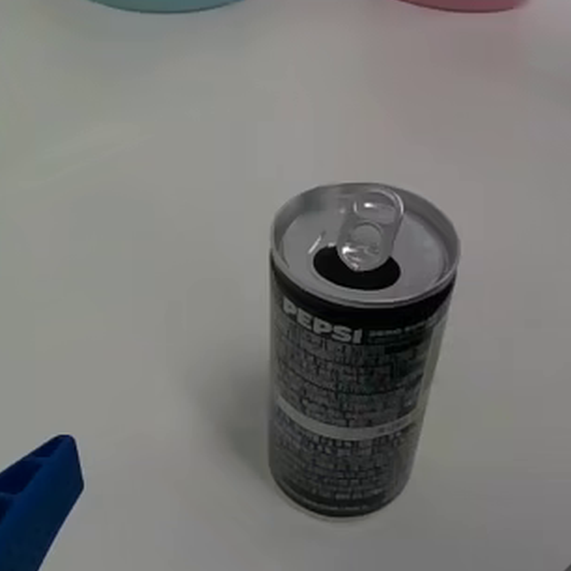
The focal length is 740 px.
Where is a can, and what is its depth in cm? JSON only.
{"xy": [359, 301], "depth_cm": 18.4}
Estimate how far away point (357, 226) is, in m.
0.207
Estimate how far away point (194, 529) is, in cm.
24.1
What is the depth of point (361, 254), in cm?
20.2
